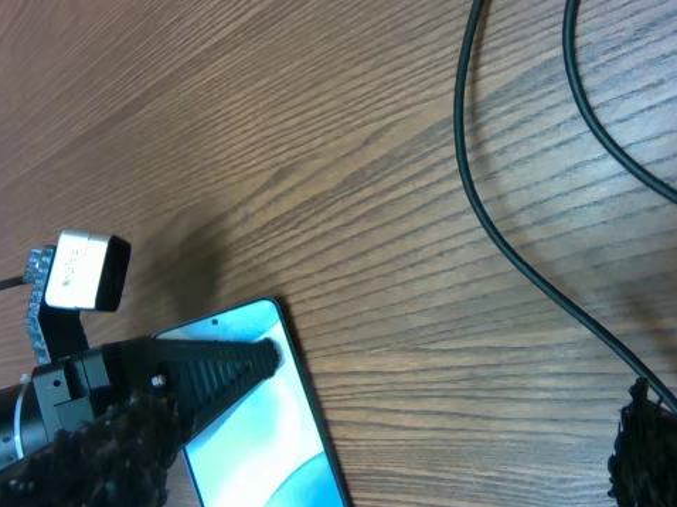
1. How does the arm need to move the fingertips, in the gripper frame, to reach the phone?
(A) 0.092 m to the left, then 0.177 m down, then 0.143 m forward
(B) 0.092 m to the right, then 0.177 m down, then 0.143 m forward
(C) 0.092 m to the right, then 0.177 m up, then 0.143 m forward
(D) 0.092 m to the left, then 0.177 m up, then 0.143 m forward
A
